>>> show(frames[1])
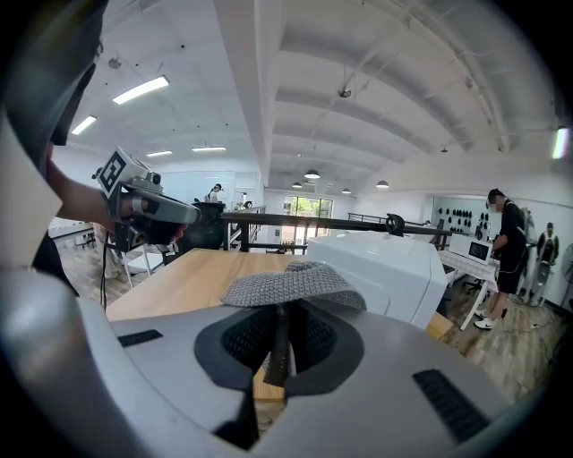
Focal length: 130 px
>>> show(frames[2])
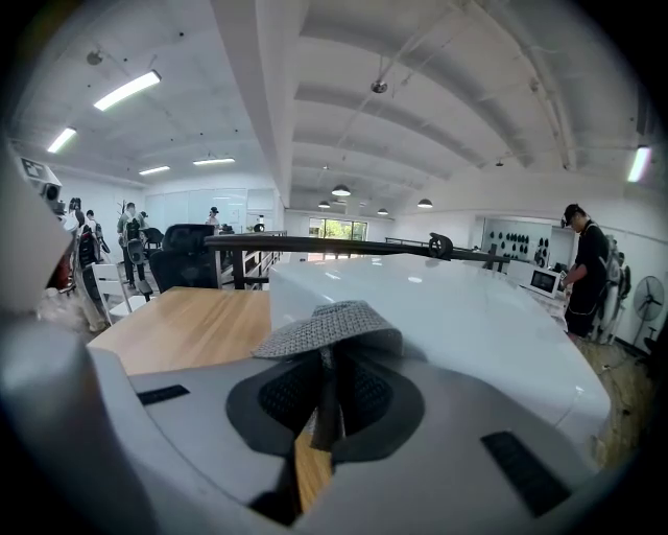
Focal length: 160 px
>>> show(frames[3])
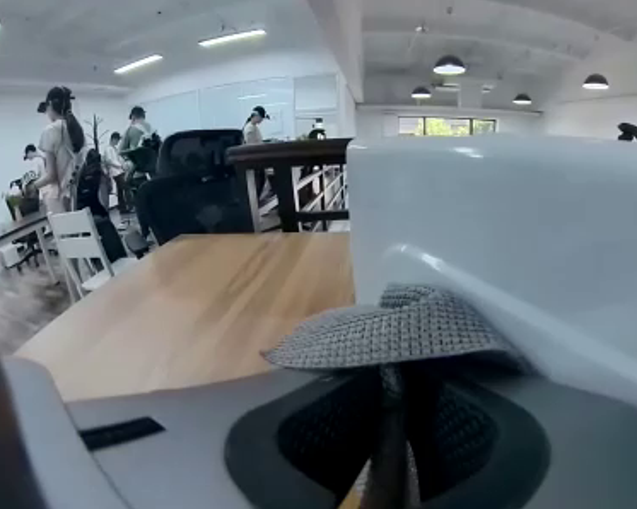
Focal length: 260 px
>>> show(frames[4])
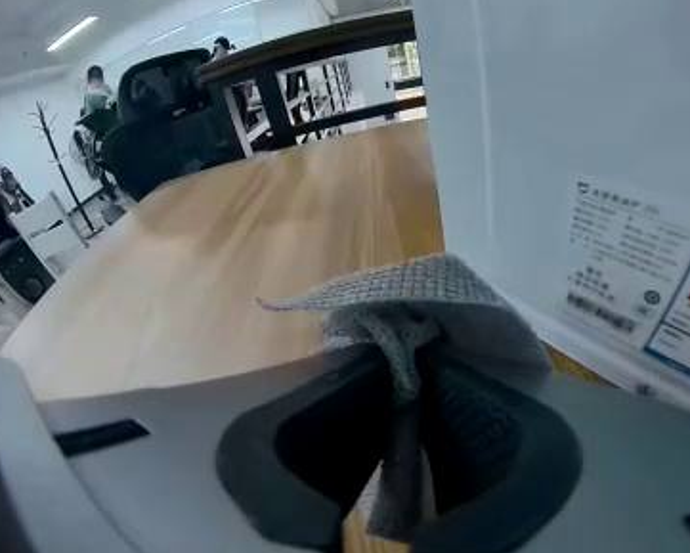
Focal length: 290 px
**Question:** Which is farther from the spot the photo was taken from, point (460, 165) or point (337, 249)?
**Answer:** Point (337, 249).

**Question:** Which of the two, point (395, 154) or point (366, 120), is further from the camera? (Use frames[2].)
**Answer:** Point (395, 154).

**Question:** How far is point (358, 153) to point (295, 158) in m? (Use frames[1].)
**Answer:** 2.60 meters.

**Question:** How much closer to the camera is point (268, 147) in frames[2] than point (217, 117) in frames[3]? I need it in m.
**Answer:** 3.44 meters.

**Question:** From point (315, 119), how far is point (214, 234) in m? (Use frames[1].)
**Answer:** 4.18 meters.

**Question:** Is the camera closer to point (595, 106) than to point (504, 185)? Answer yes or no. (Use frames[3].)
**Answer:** No.

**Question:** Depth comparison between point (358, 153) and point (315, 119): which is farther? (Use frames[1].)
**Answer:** Point (358, 153).

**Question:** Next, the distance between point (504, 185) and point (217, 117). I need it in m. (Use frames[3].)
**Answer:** 6.34 meters.

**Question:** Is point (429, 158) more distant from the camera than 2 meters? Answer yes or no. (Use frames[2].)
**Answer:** Yes.

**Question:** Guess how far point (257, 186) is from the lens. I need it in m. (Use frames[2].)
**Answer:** 4.57 meters.

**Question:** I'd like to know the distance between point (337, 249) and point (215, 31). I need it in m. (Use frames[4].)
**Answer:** 5.78 meters.

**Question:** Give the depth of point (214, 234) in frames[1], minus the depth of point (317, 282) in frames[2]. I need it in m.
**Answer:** 0.87 meters.

